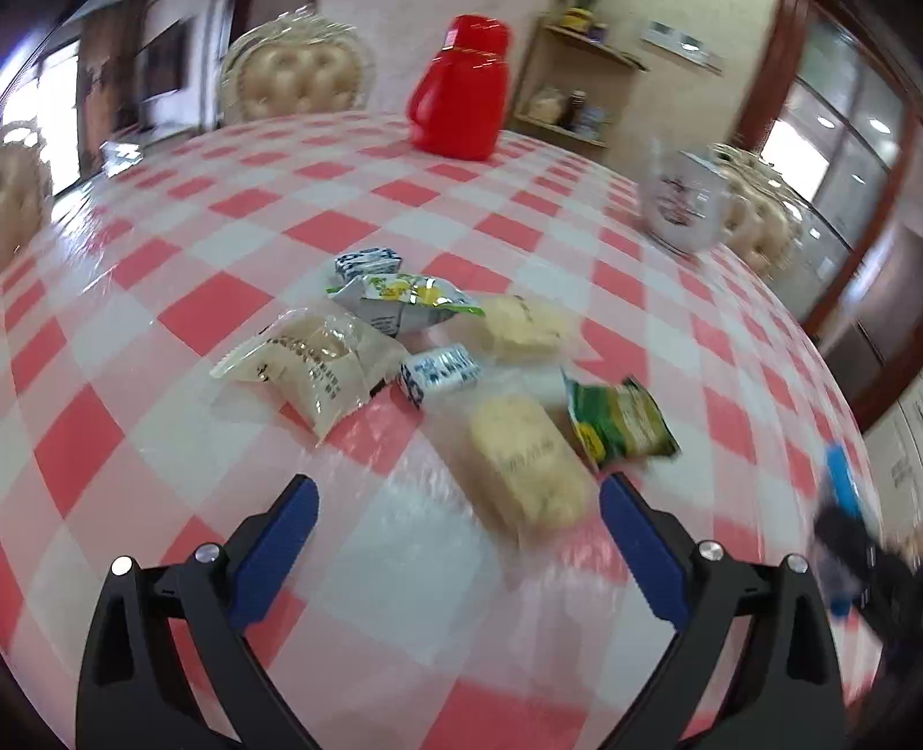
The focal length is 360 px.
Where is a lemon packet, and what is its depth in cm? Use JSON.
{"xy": [396, 303], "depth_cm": 15.7}
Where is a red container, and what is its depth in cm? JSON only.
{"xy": [456, 105], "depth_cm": 37.8}
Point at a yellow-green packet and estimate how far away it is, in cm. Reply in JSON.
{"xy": [616, 423], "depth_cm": 15.5}
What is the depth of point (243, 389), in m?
0.140
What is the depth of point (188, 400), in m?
0.128
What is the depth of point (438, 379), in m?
0.152
